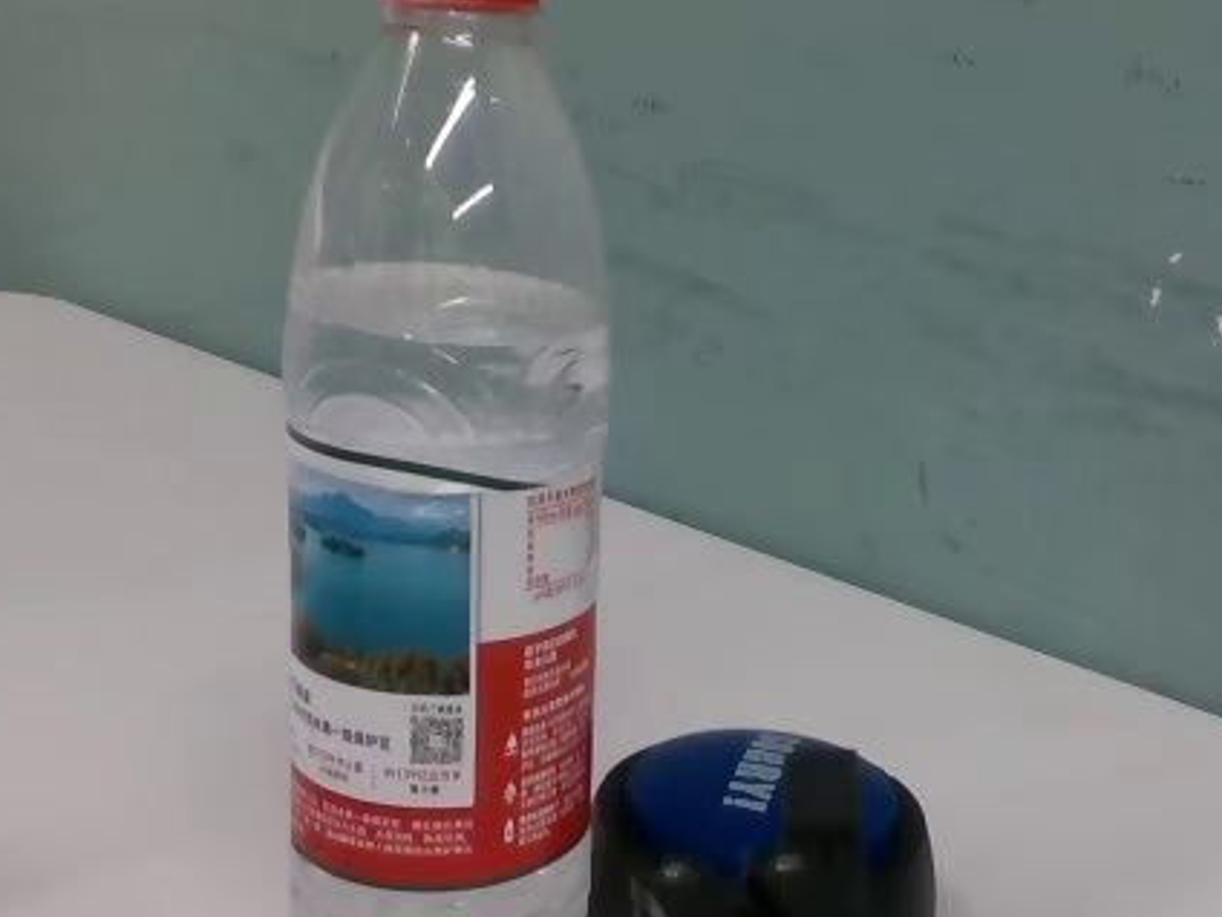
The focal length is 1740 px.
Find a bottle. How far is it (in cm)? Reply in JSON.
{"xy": [448, 275], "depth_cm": 32.1}
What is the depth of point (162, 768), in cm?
46.6
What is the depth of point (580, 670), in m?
0.360
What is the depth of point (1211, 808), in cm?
50.1
